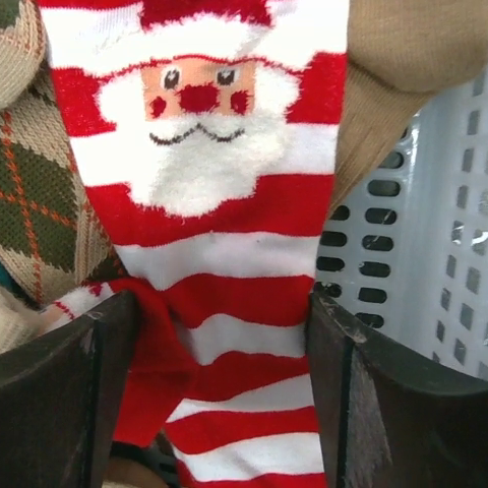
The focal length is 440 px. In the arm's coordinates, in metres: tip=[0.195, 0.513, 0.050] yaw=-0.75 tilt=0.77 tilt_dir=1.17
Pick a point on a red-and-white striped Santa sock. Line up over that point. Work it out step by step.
Red-and-white striped Santa sock: at (200, 80)
Going straight down, the gripper lands at: (218, 300)
Error right in the picture ≈ 0.007 m, ignoring height (the point only appears left of the landing spot because of the viewpoint)
Error up in the picture ≈ 0.065 m
Picture right, in the arm's axes = (cos(yaw), sin(yaw)) = (cos(-0.75), sin(-0.75)) = (0.732, -0.682)
Picture up, in the arm's axes = (-sin(yaw), cos(yaw)) = (0.682, 0.732)
Move = error right · picture right + error up · picture up = 0.007 · (0.732, -0.682) + 0.065 · (0.682, 0.732) = (0.049, 0.043) m
Goal = tip + move = (0.195, 0.513) + (0.049, 0.043) = (0.244, 0.556) m
Distance to move = √(0.049² + 0.043²) = 0.065 m
Lined up before moving (within 0.02 m)? 0.065 ≥ 0.02, so no
